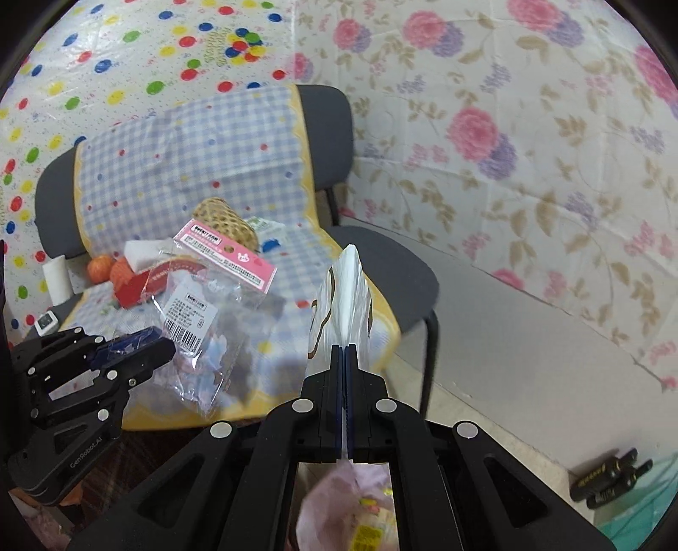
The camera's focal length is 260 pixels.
[request] The point at (404,410) and the point at (345,186): distance (centimeters)? Just the number.
[reply] 74.3
[request] distance from camera to the point at (345,186) (centimeters)? Just the number.
[reply] 73.3
[request] How far is the point at (518,201) from me, looking through this camera (centimeters)? Just the number.
[reply] 38.1
[request] Please compute the straight-line distance between the point at (253,339) and the point at (395,90). In centimeters, please. Just the number.
[reply] 59.2
[request] Checking: how far is the point at (140,281) from my camera right now (centimeters)? Just the number.
[reply] 33.0
